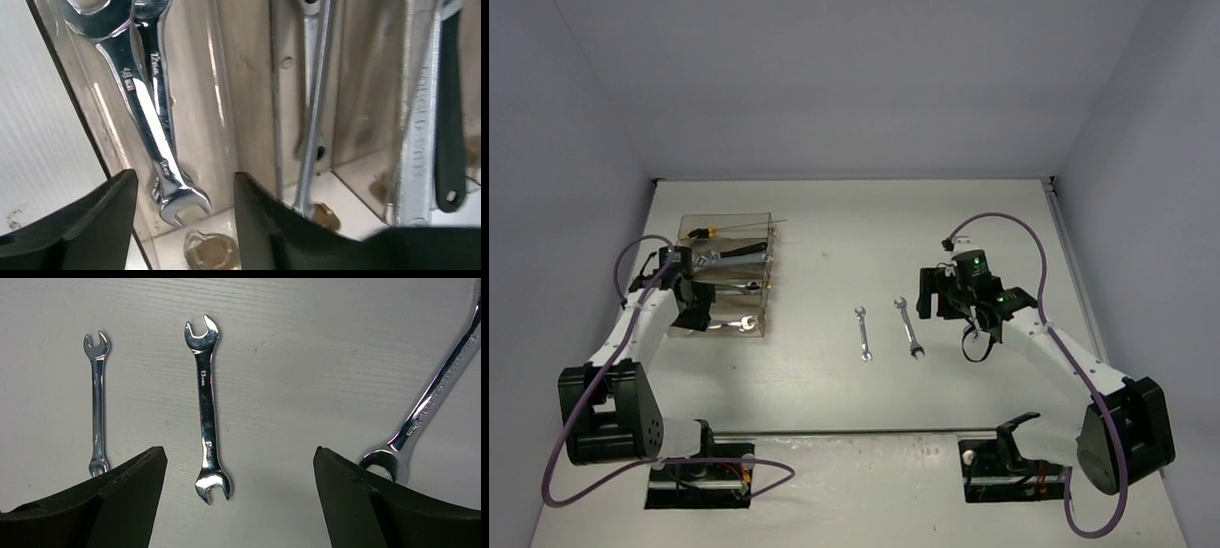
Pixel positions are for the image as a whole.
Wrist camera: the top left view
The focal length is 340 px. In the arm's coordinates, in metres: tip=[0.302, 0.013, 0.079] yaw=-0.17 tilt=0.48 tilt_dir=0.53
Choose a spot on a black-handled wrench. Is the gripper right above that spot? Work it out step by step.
Black-handled wrench: at (446, 107)
Where the gripper would land: (152, 120)
Error right in the picture ≈ 0.174 m
Error up in the picture ≈ -0.003 m
Picture right, in the arm's axes = (cos(yaw), sin(yaw)) = (cos(-0.17), sin(-0.17)) = (0.986, -0.169)
Picture up, in the arm's axes = (-sin(yaw), cos(yaw)) = (0.169, 0.986)
Move = error right × picture right + error up × picture up = 0.174 × (0.986, -0.169) + (-0.003) × (0.169, 0.986) = (0.171, -0.032) m
Goal = tip + move = (0.302, 0.013) + (0.171, -0.032) = (0.473, -0.019) m
Distance to move = √(0.171² + (-0.032)²) = 0.174 m
Lined up (within 0.02 m)? 0.174 ≥ 0.02, so no
